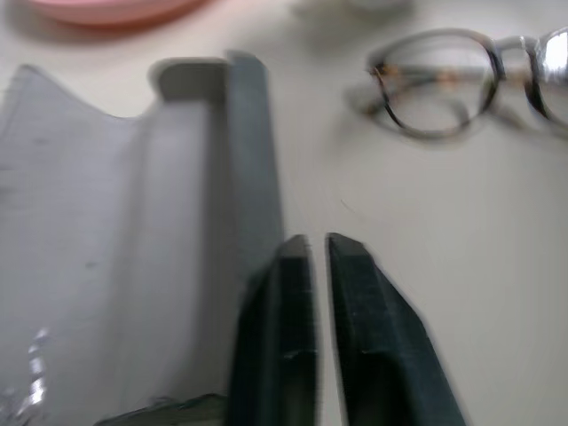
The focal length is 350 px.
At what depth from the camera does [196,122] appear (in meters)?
0.174

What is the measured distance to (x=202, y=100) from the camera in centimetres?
17.9

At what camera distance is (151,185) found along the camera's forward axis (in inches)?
6.17

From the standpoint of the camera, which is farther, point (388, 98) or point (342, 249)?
point (388, 98)

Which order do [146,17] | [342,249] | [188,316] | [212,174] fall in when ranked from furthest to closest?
1. [146,17]
2. [212,174]
3. [188,316]
4. [342,249]

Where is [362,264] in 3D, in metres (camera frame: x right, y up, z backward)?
(0.017, -0.011, -0.076)

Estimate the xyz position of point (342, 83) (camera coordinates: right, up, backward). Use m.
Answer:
(0.030, 0.070, -0.185)

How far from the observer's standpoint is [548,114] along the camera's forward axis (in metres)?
0.161

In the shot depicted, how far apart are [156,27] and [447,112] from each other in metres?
0.192

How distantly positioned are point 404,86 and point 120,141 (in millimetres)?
147

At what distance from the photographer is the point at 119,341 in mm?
116

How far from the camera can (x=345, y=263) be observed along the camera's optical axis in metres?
0.077

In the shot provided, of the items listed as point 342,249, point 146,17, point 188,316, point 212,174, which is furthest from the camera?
point 146,17

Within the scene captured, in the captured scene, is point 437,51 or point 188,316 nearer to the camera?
point 188,316

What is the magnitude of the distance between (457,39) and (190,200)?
0.566 ft

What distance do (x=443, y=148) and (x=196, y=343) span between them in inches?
5.19

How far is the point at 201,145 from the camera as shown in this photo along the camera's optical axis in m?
0.166

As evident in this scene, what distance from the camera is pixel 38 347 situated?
113 millimetres

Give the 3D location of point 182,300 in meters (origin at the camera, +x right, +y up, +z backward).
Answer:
(-0.037, -0.031, -0.126)

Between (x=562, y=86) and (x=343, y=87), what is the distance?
4.19 inches

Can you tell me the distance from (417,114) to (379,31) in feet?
0.237

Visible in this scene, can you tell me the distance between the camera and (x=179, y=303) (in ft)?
0.412

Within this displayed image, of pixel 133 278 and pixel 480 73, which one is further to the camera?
pixel 480 73
